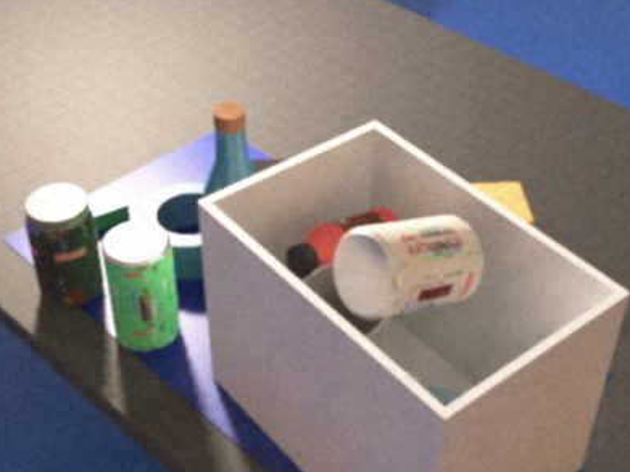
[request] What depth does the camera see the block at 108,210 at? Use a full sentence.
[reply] The estimated depth of the block at 108,210 from the camera is 1169 mm.
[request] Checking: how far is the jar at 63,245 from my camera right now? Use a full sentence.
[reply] From where the picture was taken, the jar at 63,245 is about 1020 mm away.
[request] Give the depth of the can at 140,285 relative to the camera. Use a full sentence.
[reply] The estimated depth of the can at 140,285 from the camera is 970 mm.
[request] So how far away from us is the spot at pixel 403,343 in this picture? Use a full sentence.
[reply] Seen from the camera, the spot at pixel 403,343 lies at a depth of 1039 mm.
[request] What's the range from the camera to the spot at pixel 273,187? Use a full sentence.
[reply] The spot at pixel 273,187 appears at a camera distance of 906 mm.
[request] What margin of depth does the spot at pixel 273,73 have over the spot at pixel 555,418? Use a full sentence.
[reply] The camera's distance to the spot at pixel 273,73 is greater than its distance to the spot at pixel 555,418 by 627 mm.
